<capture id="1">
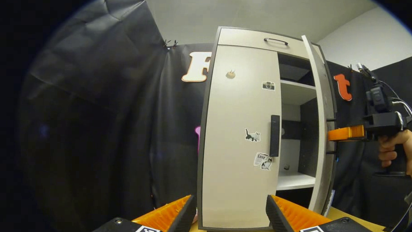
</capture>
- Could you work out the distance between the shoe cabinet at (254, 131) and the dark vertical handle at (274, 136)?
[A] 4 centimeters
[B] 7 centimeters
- [B]
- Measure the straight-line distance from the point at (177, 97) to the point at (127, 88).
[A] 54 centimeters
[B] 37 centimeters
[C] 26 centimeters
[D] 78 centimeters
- [B]
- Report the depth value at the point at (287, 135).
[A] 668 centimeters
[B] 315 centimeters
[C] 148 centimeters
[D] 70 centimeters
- [D]
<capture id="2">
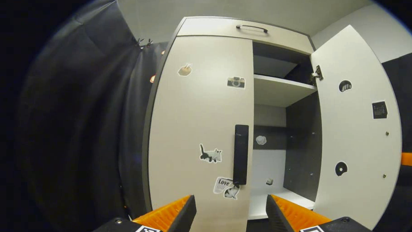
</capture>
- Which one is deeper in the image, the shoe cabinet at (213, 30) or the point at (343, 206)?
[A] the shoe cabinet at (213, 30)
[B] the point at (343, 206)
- [A]
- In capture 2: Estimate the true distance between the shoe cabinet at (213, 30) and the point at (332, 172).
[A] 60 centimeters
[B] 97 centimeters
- [A]
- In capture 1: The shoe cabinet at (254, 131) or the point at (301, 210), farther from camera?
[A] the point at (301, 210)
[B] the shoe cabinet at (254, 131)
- [B]
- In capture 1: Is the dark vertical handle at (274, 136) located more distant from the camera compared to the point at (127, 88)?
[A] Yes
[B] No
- [B]
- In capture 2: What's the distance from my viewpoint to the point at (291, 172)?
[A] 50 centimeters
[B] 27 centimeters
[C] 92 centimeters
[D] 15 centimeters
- [A]
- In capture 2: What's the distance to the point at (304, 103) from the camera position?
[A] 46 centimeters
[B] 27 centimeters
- [A]
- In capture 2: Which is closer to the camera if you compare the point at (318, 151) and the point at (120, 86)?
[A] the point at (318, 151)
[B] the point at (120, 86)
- [A]
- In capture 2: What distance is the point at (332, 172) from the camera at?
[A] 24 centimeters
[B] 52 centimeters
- [A]
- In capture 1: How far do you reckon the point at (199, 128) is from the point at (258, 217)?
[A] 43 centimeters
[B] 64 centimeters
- [B]
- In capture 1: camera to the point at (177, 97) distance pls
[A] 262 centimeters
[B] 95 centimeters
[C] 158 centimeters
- [B]
